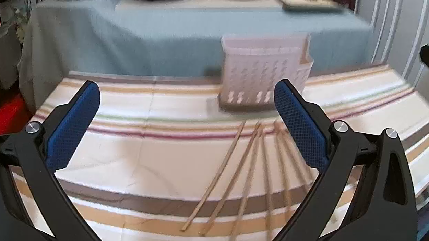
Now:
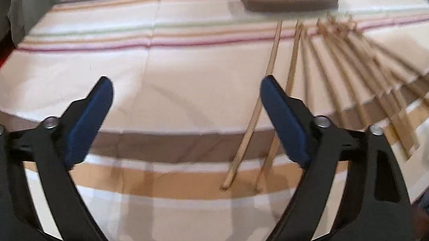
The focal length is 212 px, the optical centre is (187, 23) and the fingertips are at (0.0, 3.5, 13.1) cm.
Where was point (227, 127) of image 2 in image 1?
[189, 197]
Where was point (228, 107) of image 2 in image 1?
[192, 184]
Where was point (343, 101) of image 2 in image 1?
[273, 187]
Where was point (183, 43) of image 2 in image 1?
[168, 135]
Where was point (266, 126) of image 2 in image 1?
[213, 199]
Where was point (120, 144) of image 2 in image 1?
[122, 201]
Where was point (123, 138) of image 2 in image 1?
[124, 197]
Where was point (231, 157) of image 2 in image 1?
[188, 214]
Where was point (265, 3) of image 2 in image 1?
[234, 106]
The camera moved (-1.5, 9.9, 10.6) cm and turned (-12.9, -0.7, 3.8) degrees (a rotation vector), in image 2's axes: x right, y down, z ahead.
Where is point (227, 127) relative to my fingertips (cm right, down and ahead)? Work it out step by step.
Same point in image 1: (189, 197)
Lens distortion: noticeable, but triangulation still works here
Corrected for the turn = (189, 197) rotated by (12.9, 0.7, -3.8) degrees = (200, 128)
Disparity in x = 200 - 227 = -27 px
Pixels from centre = 200 - 187 = 13 px
Depth = (focal length × move right - pixels from centre × move ahead) / disparity = (212 × (-1.5) - 13 × 10.6) / (-27) = (-318 - 137.8) / (-27) = -455.8 / (-27) = 16.9 cm
Right of the camera ≈ 3.6 cm
Down from the camera ≈ 9.2 cm
From the fingertips = (right, down, depth) - fingertips = (3.6, 9.2, 16.9) - (0.0, 3.5, 13.1) = (3.6, 5.7, 3.8) cm
Between the fingers? no
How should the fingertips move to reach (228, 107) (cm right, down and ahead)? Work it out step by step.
Same point in image 1: (192, 184)
Lens distortion: noticeable, but triangulation still works here
Corrected for the turn = (192, 184) rotated by (12.9, 0.7, -3.8) degrees = (202, 118)
Disparity in x = 202 - 228 = -26 px
Pixels from centre = 202 - 187 = 15 px
Depth = (focal length × move right - pixels from centre × move ahead) / disparity = (212 × (-1.5) - 15 × 10.6) / (-26) = (-318 - 159) / (-26) = -477 / (-26) = 18.3 cm
Right of the camera ≈ 3.8 cm
Down from the camera ≈ 7.7 cm
From the fingertips = (right, down, depth) - fingertips = (3.8, 7.7, 18.3) - (0.0, 3.5, 13.1) = (3.8, 4.2, 5.2) cm
Between the fingers? no
